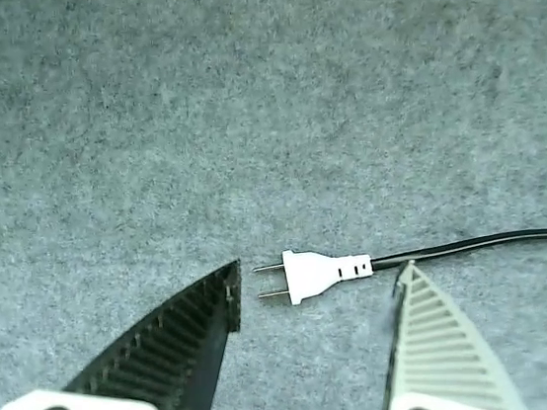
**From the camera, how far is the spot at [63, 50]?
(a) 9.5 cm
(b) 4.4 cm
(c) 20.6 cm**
c

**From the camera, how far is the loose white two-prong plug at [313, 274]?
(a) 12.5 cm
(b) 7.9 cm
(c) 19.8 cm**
c

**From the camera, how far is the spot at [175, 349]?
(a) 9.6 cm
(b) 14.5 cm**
a

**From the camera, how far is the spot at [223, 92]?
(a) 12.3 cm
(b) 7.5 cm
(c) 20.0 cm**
c

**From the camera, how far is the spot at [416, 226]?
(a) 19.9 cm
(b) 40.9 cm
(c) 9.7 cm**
a

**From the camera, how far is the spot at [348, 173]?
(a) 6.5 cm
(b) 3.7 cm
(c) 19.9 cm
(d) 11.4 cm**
c

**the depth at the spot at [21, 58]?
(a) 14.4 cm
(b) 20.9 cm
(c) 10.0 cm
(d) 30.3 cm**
b

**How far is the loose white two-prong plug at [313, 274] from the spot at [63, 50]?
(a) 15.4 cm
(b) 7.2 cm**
a

